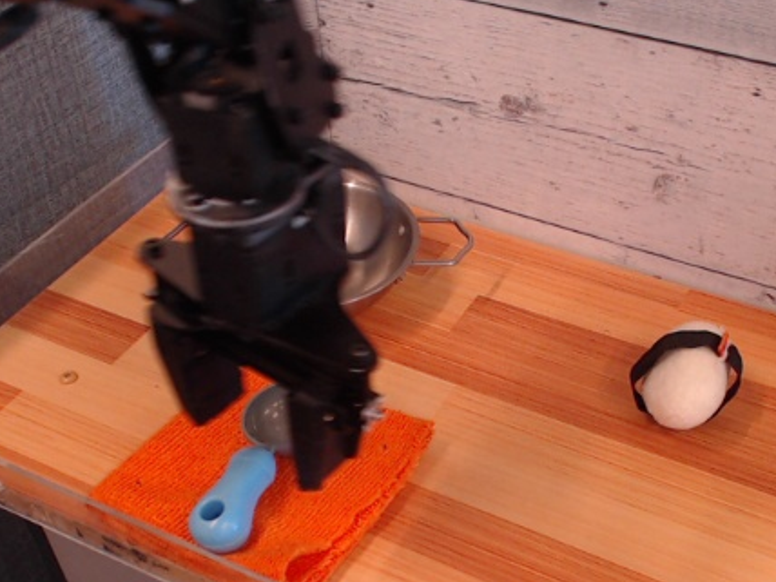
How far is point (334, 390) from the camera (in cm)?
35.4
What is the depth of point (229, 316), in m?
0.36
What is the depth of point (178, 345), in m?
0.38
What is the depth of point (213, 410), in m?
0.41
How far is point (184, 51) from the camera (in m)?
0.32
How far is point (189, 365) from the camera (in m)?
0.39
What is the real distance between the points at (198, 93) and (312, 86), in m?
0.03
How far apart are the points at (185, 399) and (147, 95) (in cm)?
12.7
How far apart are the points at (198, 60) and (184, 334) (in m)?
0.10
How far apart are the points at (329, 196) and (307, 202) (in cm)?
1.0
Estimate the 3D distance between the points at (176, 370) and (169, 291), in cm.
3.0
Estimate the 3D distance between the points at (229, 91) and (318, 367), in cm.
9.2
